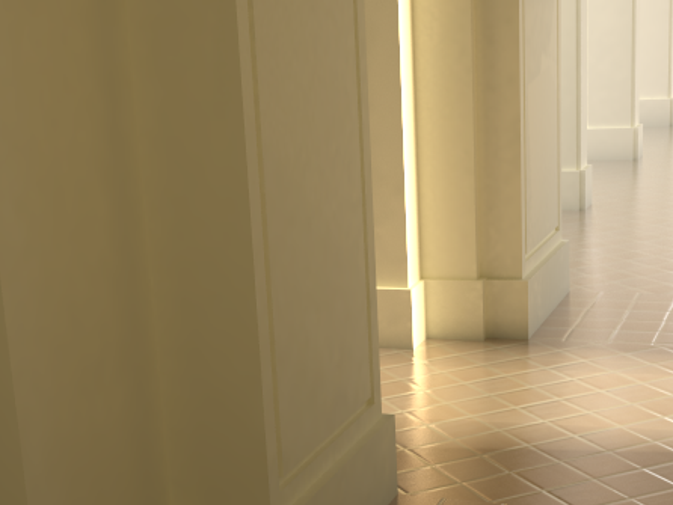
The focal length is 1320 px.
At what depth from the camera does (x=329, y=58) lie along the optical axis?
5.73 m

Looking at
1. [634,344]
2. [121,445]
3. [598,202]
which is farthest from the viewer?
[598,202]

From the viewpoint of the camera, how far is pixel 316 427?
567cm

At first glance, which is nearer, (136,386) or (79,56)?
(79,56)

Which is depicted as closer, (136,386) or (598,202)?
(136,386)

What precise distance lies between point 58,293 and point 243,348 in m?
0.85

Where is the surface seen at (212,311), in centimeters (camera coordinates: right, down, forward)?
(-49, 23, 512)

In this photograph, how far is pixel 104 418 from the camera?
4.86 m

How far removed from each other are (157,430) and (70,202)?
1114 mm

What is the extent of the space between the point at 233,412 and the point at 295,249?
2.36ft

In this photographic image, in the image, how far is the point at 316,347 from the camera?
565 cm

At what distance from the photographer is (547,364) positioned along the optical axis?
8752mm

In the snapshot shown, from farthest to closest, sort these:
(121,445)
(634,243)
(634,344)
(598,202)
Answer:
(598,202), (634,243), (634,344), (121,445)

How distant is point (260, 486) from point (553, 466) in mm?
2220

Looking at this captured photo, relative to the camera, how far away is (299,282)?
17.9 feet

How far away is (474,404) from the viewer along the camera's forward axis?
26.2 ft

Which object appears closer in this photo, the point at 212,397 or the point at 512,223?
the point at 212,397

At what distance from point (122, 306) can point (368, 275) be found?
161 centimetres

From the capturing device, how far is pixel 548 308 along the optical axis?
32.8 feet

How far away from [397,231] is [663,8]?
13.3 metres

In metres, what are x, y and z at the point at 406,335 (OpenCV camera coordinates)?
(0.49, 0.58, 9.25)

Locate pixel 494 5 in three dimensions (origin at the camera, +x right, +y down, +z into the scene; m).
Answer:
(1.04, -1.63, 9.05)

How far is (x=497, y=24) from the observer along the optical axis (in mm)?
9064
